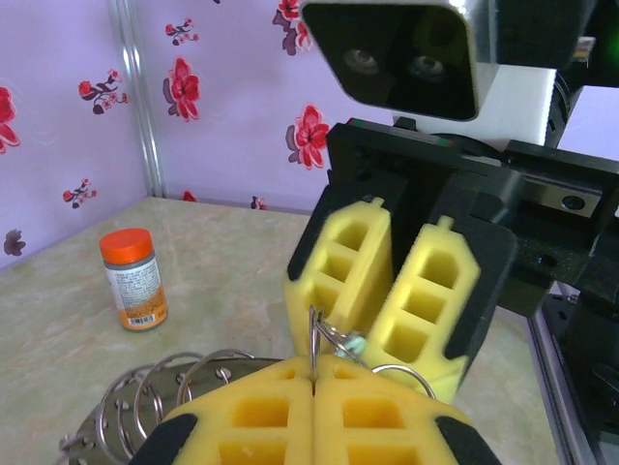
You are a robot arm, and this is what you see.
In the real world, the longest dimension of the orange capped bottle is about 0.12m.
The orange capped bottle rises 0.11m from the table.
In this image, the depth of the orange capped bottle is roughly 0.39m.
